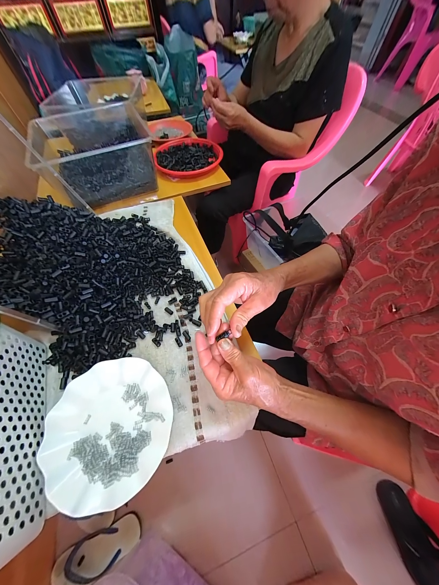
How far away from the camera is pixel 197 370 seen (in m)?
0.346

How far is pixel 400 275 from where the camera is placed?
0.235 meters

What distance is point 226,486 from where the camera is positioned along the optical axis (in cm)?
65.1

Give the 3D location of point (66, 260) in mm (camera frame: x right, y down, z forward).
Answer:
(-300, -63, 381)

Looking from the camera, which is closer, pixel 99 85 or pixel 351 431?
pixel 351 431

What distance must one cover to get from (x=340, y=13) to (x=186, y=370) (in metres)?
1.015

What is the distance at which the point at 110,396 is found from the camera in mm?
324

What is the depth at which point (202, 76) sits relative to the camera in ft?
5.519

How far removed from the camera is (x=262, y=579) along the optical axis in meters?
0.526

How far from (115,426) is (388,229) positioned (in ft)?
1.576

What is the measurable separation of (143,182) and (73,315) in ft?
1.427

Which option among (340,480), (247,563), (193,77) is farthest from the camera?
(193,77)

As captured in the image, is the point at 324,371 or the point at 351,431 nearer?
the point at 351,431

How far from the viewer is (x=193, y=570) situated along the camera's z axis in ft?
1.739

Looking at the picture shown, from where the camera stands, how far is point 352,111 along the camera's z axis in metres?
0.647

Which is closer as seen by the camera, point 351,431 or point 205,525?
point 351,431

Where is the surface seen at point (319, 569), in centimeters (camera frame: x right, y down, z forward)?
(27.2, 75.1, 52.6)

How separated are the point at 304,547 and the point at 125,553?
503 mm

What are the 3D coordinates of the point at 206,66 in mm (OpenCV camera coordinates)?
(-117, -2074, 1783)

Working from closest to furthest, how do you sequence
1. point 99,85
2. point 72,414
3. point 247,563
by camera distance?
point 72,414
point 247,563
point 99,85

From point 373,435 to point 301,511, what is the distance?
593mm

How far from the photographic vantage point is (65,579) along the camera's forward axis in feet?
1.689

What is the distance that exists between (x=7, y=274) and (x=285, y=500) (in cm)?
95.6
